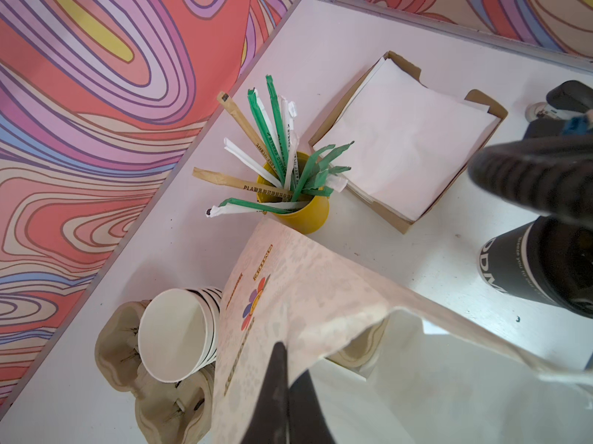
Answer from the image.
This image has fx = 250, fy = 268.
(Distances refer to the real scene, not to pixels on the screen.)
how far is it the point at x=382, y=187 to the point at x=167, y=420 About 44.7 cm
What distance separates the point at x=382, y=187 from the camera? About 39.7 cm
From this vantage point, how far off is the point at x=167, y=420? About 34.4 cm
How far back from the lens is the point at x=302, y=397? About 6.9 cm
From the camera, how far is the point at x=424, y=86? About 42.8 cm
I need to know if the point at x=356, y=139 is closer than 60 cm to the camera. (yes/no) Yes
